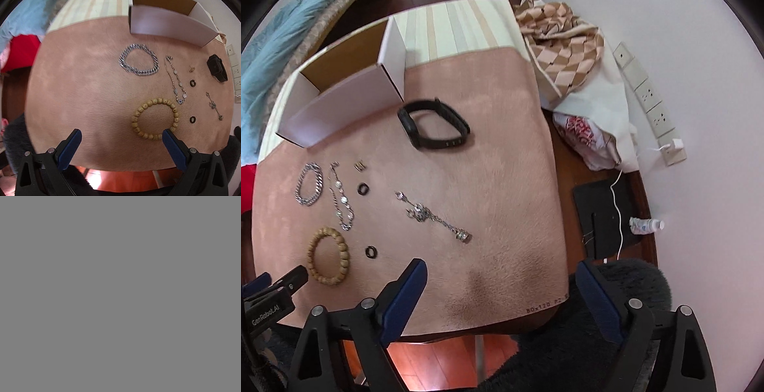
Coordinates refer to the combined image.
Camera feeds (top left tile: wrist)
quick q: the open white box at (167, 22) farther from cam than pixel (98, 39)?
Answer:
no
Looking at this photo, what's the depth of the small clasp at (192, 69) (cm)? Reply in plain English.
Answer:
The camera is separated from the small clasp at (192, 69) by 14.8 cm.
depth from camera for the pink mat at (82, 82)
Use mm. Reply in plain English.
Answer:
From the lens, the pink mat at (82, 82) is about 162 mm away.
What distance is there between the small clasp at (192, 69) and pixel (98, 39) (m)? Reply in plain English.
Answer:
The vector from the small clasp at (192, 69) to pixel (98, 39) has a length of 0.191 m.
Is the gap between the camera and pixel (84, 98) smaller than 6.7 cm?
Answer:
no
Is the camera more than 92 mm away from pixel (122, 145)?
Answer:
yes
